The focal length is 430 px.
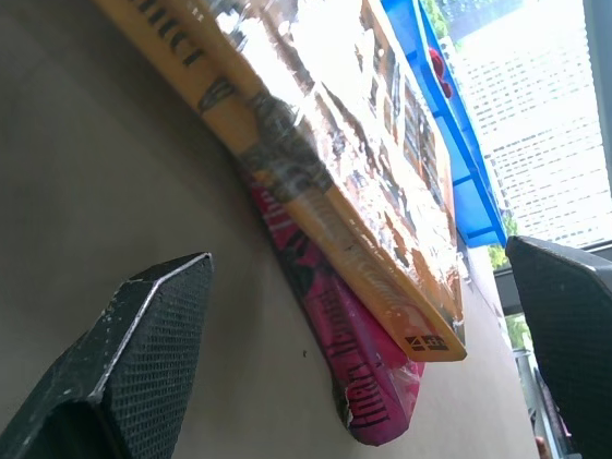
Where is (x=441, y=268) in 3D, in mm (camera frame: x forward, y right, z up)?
(197, 63, -18)

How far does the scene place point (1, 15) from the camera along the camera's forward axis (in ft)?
0.329

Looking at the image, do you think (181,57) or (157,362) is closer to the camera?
(157,362)

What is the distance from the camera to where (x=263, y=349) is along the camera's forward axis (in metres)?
0.147

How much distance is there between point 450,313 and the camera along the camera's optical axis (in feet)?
0.594

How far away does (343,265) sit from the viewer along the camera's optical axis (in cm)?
15.0

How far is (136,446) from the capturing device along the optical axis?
0.207 ft

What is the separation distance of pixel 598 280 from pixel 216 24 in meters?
0.093

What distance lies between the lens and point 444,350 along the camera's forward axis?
181mm

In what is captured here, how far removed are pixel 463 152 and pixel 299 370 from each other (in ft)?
1.269

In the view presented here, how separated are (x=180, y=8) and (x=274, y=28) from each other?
32mm

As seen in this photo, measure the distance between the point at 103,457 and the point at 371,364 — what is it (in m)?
0.125

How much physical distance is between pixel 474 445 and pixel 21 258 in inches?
13.77

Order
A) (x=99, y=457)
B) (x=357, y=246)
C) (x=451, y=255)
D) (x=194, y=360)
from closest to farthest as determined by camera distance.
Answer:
(x=99, y=457) → (x=194, y=360) → (x=357, y=246) → (x=451, y=255)

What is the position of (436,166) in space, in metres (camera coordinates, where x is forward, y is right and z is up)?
(0.258, 0.079, 0.038)

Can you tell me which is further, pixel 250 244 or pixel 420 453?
pixel 420 453

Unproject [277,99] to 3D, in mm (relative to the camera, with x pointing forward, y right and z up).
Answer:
(111, -7, 33)

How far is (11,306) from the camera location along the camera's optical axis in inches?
3.34

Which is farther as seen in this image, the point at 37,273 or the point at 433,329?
the point at 433,329

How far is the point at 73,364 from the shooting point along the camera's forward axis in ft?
0.202

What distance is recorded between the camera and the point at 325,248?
0.473 ft

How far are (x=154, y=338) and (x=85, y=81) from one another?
0.079 meters

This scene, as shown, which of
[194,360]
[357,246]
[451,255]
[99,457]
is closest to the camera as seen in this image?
[99,457]
